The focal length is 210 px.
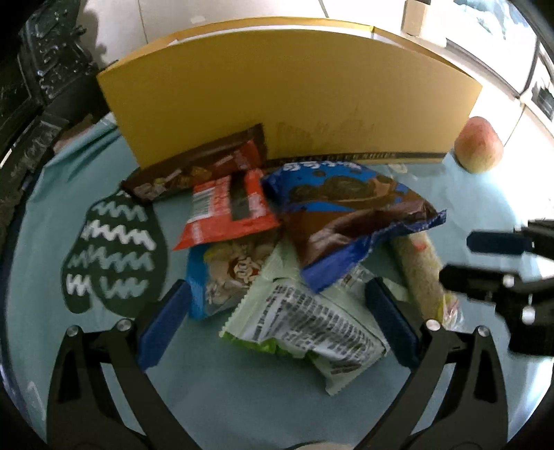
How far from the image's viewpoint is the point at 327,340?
0.09 meters

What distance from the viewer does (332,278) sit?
0.08 m

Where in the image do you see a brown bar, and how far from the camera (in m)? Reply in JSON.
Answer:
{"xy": [194, 170], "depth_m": 0.143}

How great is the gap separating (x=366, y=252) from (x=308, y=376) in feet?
0.27

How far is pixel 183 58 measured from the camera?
8.5 cm

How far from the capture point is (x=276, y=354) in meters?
0.11

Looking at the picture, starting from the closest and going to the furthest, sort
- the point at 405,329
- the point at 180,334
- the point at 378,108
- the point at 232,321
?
the point at 405,329 < the point at 232,321 < the point at 180,334 < the point at 378,108

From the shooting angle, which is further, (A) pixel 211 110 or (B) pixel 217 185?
(B) pixel 217 185

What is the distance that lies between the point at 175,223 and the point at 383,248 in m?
0.16

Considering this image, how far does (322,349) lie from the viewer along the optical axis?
8.7cm

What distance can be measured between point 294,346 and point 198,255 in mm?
77

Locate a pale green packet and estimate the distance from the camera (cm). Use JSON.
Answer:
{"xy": [312, 329], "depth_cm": 8.9}

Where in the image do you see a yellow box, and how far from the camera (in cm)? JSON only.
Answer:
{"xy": [294, 100], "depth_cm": 12.4}

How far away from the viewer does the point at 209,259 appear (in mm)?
122

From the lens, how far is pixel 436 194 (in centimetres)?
17.1

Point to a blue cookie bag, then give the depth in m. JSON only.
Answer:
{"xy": [350, 215], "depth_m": 0.095}

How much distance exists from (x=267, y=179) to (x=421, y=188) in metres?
0.15

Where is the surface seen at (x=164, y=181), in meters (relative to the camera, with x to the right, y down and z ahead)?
(-0.086, -0.030, 0.146)

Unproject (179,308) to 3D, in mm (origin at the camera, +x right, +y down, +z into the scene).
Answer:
(-47, 43, 89)

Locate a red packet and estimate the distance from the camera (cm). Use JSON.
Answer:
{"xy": [225, 211], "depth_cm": 12.3}

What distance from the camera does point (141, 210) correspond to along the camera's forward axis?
162mm

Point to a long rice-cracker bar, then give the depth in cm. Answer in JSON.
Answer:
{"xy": [422, 270], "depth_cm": 11.1}
